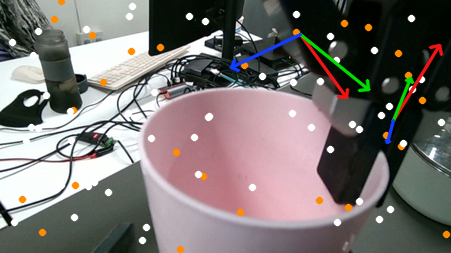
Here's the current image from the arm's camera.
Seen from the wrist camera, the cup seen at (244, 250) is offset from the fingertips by 10 millimetres right.
